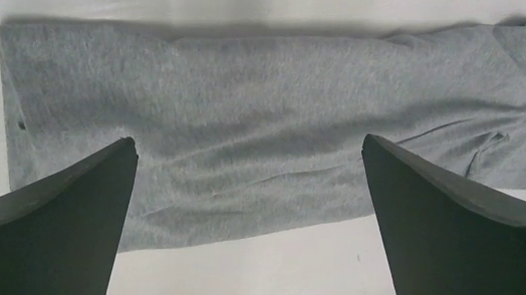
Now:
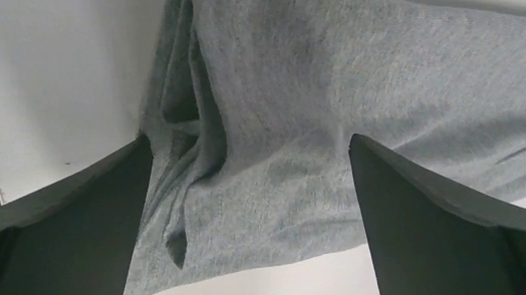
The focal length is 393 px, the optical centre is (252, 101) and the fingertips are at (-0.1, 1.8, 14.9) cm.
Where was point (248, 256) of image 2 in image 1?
[134, 238]
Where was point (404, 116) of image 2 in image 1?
[234, 122]
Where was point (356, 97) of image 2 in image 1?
[178, 109]
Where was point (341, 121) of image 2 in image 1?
[163, 127]
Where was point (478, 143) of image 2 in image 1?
[324, 141]
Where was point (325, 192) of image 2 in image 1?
[173, 182]
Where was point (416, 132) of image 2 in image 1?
[244, 134]
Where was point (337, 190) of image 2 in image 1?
[186, 181]
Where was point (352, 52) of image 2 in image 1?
[152, 78]
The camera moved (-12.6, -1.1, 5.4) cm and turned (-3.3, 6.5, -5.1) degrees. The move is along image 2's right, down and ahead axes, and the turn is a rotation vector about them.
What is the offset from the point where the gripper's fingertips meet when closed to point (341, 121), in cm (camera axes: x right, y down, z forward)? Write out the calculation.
Match in image 1: (163, 127)
Lens distortion: small
Corrected for the turn = (163, 127) rotated by (3.3, -6.5, 5.1) degrees = (114, 95)
Parallax in x = 114 − 341 = -227 px
Pixels from centre = 114 − 252 = -138 px
Depth = (focal length × move right − pixels from centre × move ahead) / parallax = (393 × (-12.6) − (-138) × 5.4) / (-227) = (-4951.8 − (-745.2)) / (-227) = -4206.6 / (-227) = 18.5 cm
Right of the camera = (x − centre x) × depth / focal length = (341 − 252) × 18.5 / 393 = 4.2 cm
Down from the camera = (y − centre y) × depth / focal length = (121 − 101) × 18.5 / 393 = 0.9 cm
Offset = (right, down, depth) − fingertips = (4.2, 0.9, 18.5) − (-0.1, 1.8, 14.9) = (4.3, -0.9, 3.6) cm
Between the fingers? no
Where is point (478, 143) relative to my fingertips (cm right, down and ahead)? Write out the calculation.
Match in image 1: (324, 141)
Lens distortion: small
Corrected for the turn = (324, 141) rotated by (3.3, -6.5, 5.1) degrees = (276, 122)
Parallax in x = 276 − 478 = -202 px
Pixels from centre = 276 − 252 = 24 px
Depth = (focal length × move right − pixels from centre × move ahead) / parallax = (393 × (-12.6) − 24 × 5.4) / (-202) = (-4951.8 − 129.6) / (-202) = -5081.4 / (-202) = 25.2 cm
Right of the camera ≈ 14.7 cm
Down from the camera ≈ 2.7 cm
Offset = (right, down, depth) − fingertips = (14.7, 2.7, 25.2) − (-0.1, 1.8, 14.9) = (14.8, 0.9, 10.3) cm
Between the fingers? no
